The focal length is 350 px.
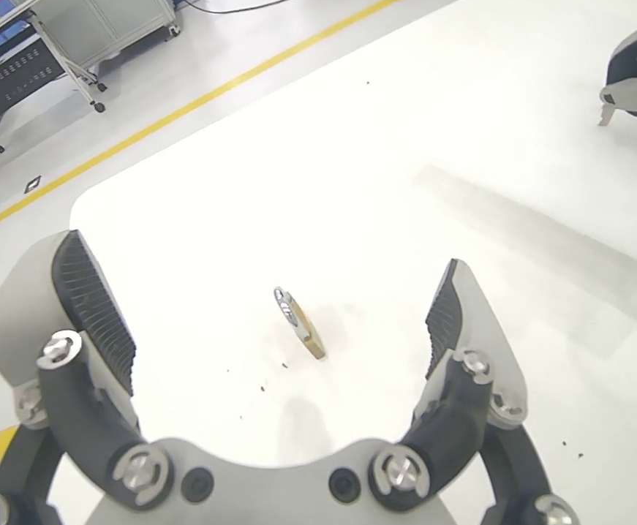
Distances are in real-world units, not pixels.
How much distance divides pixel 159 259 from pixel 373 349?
23.3 centimetres

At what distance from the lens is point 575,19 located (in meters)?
0.36

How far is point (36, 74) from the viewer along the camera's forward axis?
1953 mm

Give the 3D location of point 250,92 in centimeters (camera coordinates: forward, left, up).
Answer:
(180.3, 36.1, 91.4)

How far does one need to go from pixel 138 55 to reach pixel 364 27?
1812mm

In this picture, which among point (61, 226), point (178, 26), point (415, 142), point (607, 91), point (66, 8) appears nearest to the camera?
point (607, 91)

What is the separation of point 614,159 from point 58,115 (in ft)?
10.50

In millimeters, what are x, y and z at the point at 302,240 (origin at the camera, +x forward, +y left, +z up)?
(319, 15, 20)

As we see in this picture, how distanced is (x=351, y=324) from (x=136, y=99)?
248.9cm

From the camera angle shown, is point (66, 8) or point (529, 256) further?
point (66, 8)

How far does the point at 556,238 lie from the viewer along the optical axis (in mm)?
267

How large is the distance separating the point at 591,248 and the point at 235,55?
7.551 feet

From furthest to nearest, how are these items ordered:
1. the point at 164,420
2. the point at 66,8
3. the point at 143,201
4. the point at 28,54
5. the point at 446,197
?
the point at 66,8 → the point at 28,54 → the point at 143,201 → the point at 446,197 → the point at 164,420

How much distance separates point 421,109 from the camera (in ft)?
1.17

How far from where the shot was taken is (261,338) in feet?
0.94

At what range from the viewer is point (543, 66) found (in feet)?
1.12

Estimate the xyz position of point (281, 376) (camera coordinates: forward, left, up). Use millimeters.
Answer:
(267, 28, -86)

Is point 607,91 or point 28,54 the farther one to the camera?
point 28,54

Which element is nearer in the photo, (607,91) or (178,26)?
(607,91)

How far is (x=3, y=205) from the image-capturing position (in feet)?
6.37

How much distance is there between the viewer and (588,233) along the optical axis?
0.26m

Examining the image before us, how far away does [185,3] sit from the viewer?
2.82 meters

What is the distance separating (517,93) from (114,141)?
7.237 feet
